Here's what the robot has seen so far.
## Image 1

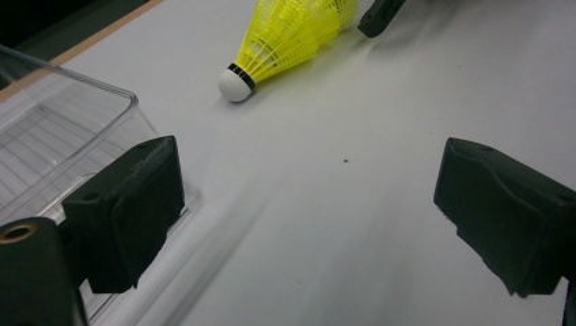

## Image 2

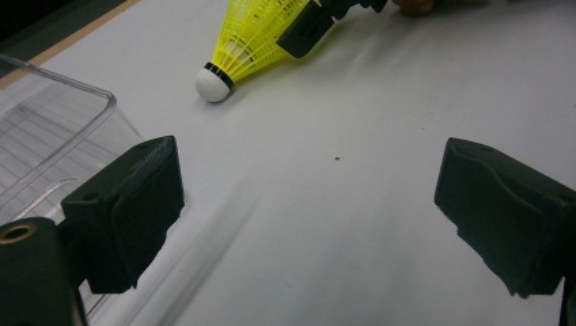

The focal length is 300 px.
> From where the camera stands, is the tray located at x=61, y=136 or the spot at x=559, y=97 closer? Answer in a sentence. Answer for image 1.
The spot at x=559, y=97 is the nearer one.
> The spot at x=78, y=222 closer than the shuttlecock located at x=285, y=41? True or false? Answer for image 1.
True.
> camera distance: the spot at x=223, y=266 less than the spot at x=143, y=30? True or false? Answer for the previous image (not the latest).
True.
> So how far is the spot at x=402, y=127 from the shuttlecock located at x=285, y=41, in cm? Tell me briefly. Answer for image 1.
roughly 11.4 centimetres
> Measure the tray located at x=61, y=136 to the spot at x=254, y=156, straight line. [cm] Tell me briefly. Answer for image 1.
19.1 centimetres
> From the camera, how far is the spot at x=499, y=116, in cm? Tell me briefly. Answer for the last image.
Roughly 17.8 centimetres from the viewpoint.
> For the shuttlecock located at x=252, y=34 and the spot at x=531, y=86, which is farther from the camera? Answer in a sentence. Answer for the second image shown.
The shuttlecock located at x=252, y=34 is the more distant one.
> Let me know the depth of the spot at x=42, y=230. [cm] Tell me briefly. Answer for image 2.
Roughly 6.2 centimetres from the viewpoint.
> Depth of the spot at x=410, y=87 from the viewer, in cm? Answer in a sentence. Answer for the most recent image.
It's 20.8 centimetres away.
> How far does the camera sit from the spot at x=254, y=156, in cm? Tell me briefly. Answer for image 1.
20.5 centimetres or so.
